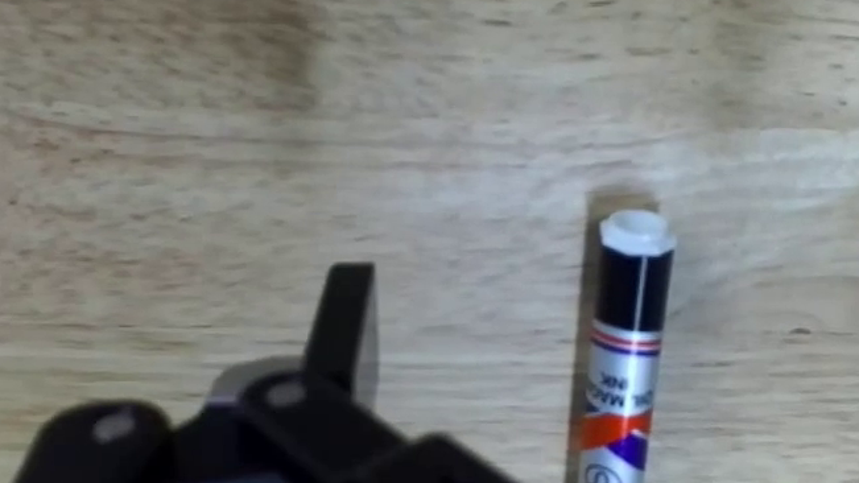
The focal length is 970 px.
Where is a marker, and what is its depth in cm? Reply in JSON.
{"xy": [634, 271], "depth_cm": 20.3}
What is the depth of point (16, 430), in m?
0.221
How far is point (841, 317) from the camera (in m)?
0.230
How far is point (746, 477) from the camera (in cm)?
24.6
